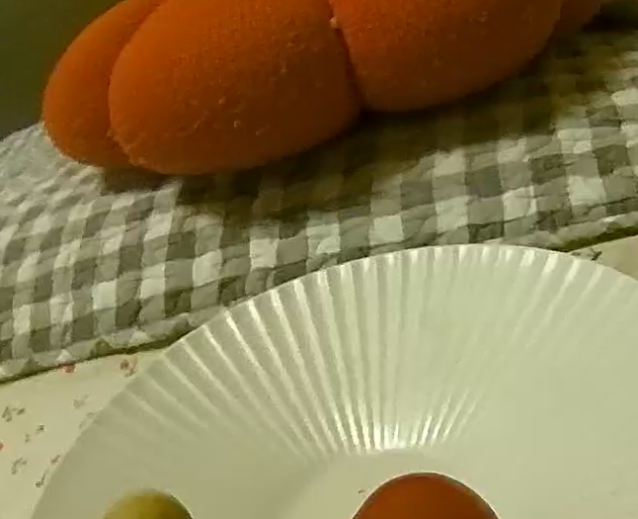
| the point at (476, 187)/the point at (523, 333) closer to camera | the point at (523, 333) |
| the point at (473, 369) observed depth | 241 millimetres |
| depth at the point at (249, 115) | 340 millimetres |
